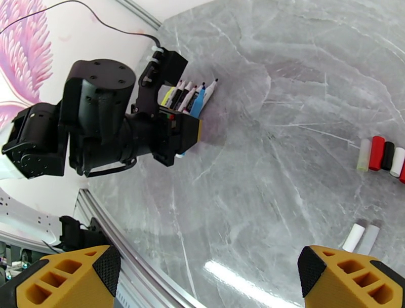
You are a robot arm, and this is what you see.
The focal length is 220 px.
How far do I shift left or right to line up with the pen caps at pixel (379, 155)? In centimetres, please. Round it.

Right by 19 centimetres

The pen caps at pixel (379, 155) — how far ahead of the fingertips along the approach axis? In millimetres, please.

103 millimetres

